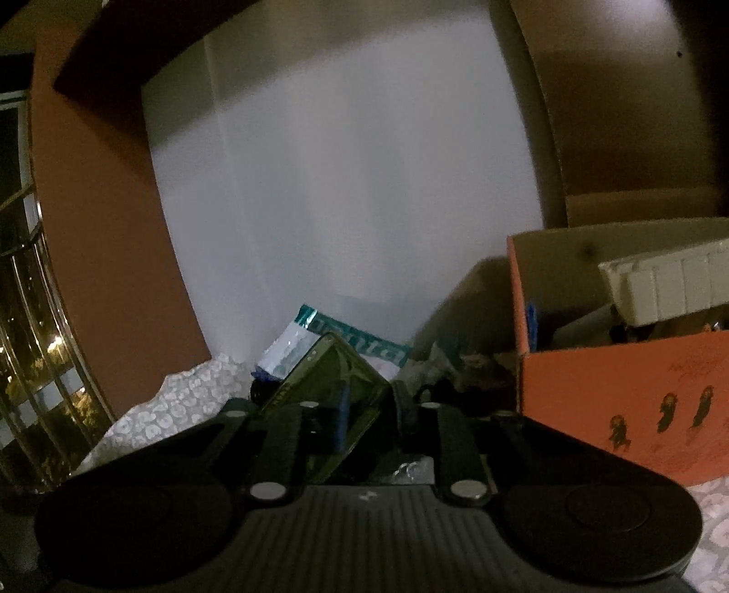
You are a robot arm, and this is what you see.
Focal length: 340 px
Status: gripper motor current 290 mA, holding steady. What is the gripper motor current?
290 mA
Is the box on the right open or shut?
The box is open at the top.
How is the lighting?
Dim, with dark shadows
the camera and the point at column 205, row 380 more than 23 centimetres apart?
Yes
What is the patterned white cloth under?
It is under the orange box and the pile of clutter.
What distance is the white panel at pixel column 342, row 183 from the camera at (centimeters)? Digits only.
33.2
